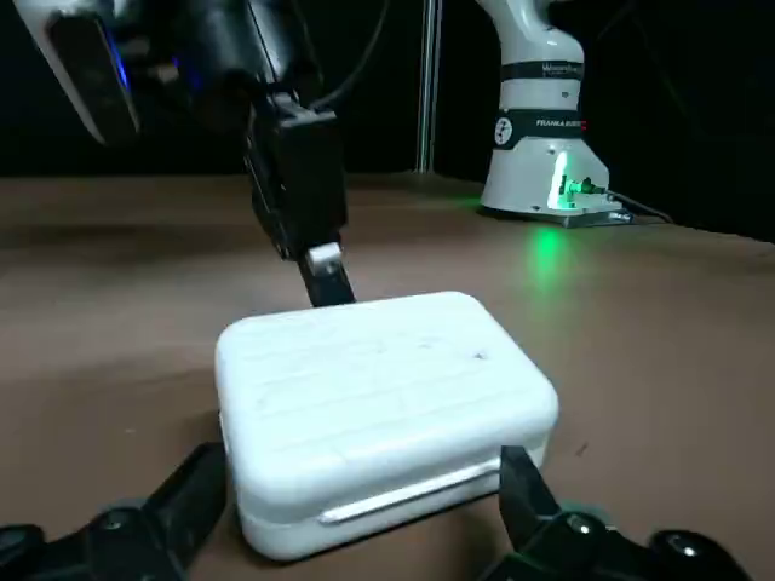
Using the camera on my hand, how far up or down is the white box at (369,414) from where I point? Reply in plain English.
The white box at (369,414) is 1.8 centimetres up.

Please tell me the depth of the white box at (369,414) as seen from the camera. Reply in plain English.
The white box at (369,414) sits about 13.8 centimetres away.

